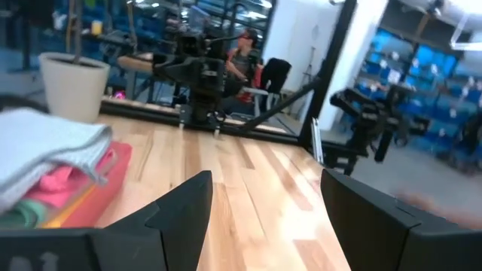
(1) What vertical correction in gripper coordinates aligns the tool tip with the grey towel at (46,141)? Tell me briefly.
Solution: The gripper should go 5.2 cm down.
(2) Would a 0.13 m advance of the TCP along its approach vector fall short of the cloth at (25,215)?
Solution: nope
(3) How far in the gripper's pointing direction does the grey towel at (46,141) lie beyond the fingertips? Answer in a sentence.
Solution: The approach-axis offset between the TCP and the grey towel at (46,141) is 18.2 cm.
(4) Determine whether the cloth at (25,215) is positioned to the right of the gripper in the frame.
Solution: nope
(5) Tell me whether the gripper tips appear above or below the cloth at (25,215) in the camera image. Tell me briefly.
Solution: The gripper tips appear above the cloth at (25,215) in the camera image.
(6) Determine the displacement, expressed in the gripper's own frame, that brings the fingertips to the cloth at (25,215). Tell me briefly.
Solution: Go 20.6 cm left, 8.5 cm down and 8.3 cm forward.
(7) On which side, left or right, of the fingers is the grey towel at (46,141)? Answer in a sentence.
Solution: Relative to the end effector, the grey towel at (46,141) falls on the left.
